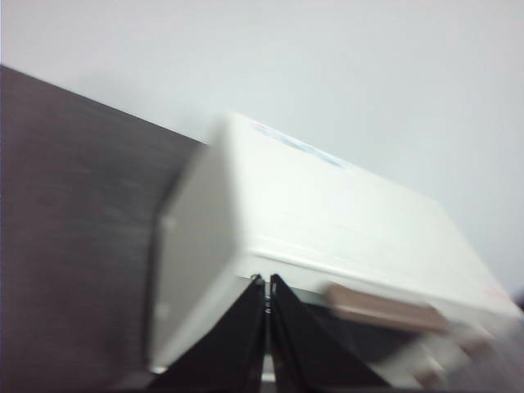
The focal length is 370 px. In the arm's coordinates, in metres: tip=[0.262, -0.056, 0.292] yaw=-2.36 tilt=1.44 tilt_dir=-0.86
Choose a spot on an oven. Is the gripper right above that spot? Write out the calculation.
Oven: at (327, 237)
Where the gripper would land: below the picture
Offset right in the picture ~ 0.088 m
Offset up in the picture ~ 0.161 m
Picture right, in the arm's axes = (cos(yaw), sin(yaw)) = (cos(-2.36), sin(-2.36)) = (-0.710, -0.704)
Picture up, in the arm's axes = (-sin(yaw), cos(yaw)) = (0.704, -0.710)
Move = offset right * picture right + offset up * picture up = 0.088 * (-0.710, -0.704) + 0.161 * (0.704, -0.710) = (0.051, -0.176) m
Goal = tip + move = (0.262, -0.056) + (0.051, -0.176) = (0.313, -0.232) m
Length of the move = sqrt(0.051**2 + (-0.176)**2) = 0.183 m
Lined up (within 0.02 m)? 0.183 >= 0.02, so no
